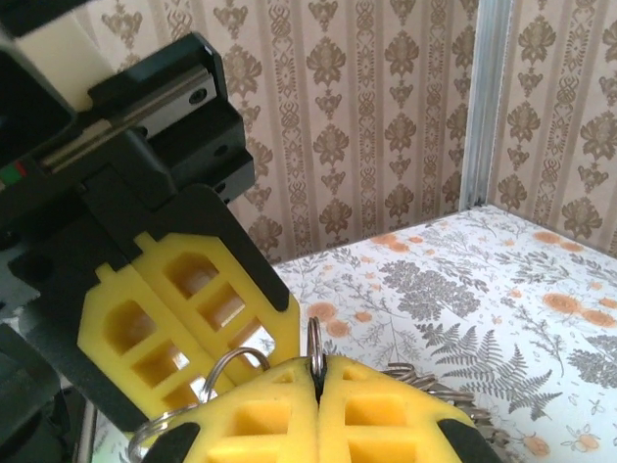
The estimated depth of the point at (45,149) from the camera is 0.09 m.
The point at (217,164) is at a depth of 0.14 m.
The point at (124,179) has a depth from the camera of 0.09 m.
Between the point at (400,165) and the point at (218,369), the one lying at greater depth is the point at (400,165).
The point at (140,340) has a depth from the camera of 0.10 m.
